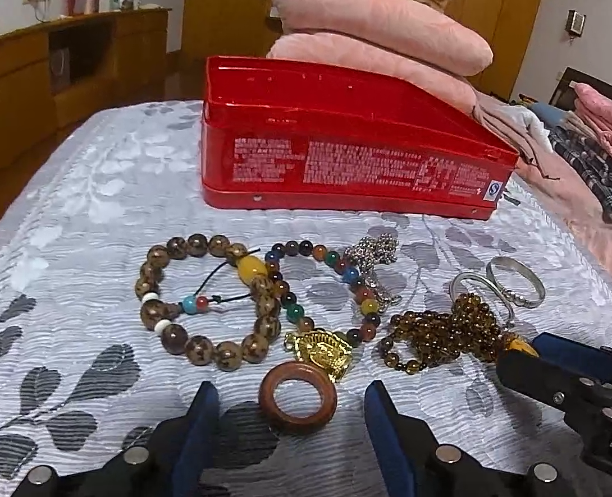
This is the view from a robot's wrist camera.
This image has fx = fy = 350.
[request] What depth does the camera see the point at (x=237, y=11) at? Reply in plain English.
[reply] That's 302.9 cm.
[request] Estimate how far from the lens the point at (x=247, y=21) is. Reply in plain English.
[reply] 309.8 cm from the camera.
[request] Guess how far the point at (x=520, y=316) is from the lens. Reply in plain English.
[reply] It's 18.8 cm away.
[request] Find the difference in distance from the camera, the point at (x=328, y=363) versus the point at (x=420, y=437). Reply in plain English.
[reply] About 5.4 cm.
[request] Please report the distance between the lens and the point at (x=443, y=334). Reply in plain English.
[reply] It's roughly 14.9 cm from the lens.
